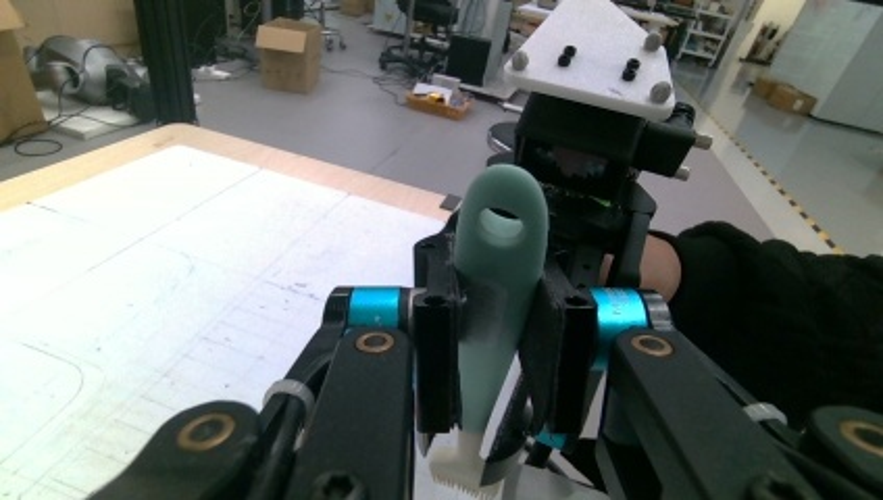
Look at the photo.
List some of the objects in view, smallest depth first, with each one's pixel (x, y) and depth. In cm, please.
cardboard box: [290, 48]; 265.2 cm
cardboard box: [419, 103]; 286.3 cm
black computer tower: [467, 57]; 329.6 cm
cardboard box: [784, 96]; 422.1 cm

